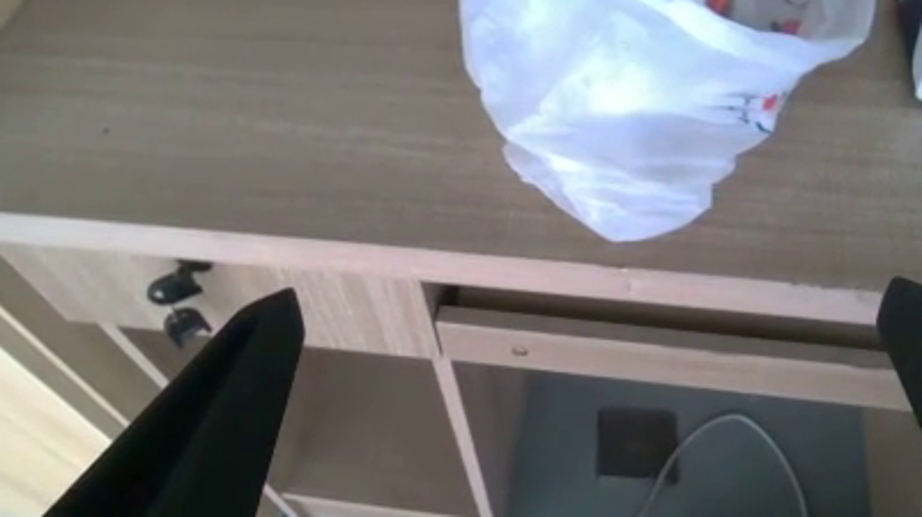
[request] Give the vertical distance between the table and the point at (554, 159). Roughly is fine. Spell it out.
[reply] six centimetres
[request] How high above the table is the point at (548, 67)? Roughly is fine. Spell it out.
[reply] nine centimetres
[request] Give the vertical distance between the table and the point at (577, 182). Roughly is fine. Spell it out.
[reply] five centimetres
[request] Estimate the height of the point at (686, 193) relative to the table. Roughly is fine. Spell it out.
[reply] four centimetres
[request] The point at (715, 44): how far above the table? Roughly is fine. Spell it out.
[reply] ten centimetres
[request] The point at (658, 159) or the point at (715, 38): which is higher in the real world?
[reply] the point at (715, 38)
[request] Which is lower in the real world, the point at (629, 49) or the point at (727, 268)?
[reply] the point at (727, 268)
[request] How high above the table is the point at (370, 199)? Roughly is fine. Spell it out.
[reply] zero centimetres
